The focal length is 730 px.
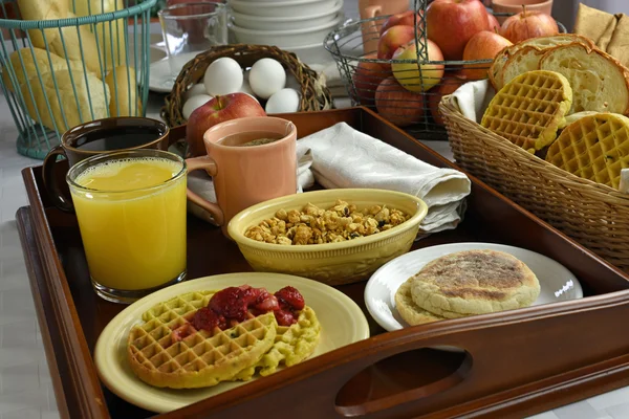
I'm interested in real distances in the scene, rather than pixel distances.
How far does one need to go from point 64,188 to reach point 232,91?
42 cm

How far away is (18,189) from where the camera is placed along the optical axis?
1.35 meters

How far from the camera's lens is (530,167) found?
88 centimetres

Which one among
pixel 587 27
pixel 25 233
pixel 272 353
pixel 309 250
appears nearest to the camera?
pixel 272 353

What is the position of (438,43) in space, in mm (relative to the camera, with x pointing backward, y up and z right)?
(-1372, 312, 233)

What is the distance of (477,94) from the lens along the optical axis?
113cm

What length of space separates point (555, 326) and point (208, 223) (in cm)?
53

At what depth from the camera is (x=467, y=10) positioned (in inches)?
53.2

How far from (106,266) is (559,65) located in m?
0.71

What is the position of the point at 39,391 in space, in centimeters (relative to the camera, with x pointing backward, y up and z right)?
(-78, -19, -29)

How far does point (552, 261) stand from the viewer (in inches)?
31.2

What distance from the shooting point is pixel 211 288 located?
77cm

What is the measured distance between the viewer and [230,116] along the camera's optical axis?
1.06 metres

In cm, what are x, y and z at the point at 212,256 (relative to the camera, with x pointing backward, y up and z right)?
(-92, -6, -13)

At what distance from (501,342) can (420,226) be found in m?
0.32

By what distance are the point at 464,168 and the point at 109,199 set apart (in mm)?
524

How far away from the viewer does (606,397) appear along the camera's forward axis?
2.17 ft

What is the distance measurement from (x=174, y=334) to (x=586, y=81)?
710 millimetres

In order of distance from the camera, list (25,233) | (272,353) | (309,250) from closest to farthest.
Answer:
(272,353) → (309,250) → (25,233)

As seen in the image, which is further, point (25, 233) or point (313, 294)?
point (25, 233)

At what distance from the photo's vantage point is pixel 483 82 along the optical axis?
1152 mm

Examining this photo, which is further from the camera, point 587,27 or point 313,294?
point 587,27
